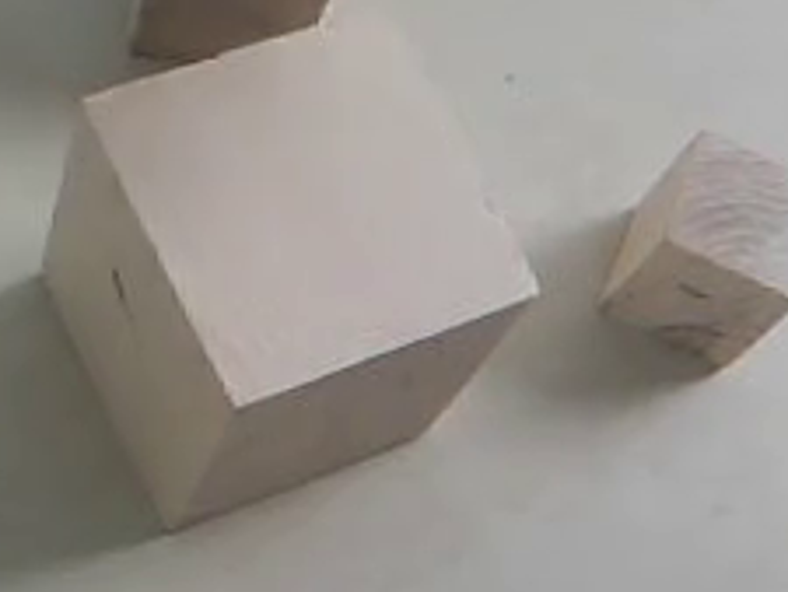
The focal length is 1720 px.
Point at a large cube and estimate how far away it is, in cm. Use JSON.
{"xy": [281, 264], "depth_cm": 37.3}
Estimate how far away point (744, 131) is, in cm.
50.9
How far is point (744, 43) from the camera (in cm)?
52.1
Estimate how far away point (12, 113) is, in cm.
47.0
